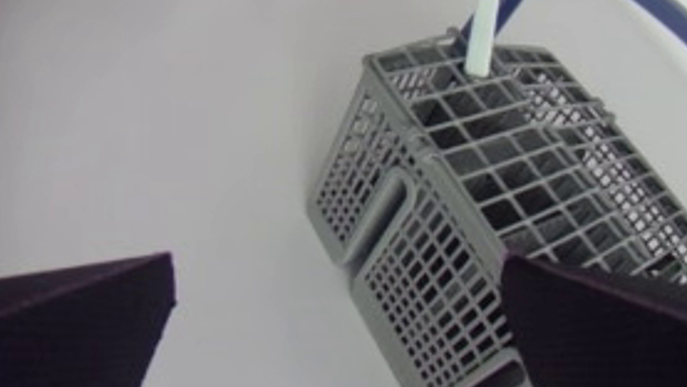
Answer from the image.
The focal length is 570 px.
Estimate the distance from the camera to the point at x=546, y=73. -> Approx. 31.9 centimetres
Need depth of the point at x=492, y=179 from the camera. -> Approx. 23.8 centimetres
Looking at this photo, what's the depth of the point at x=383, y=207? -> Approx. 27.8 centimetres
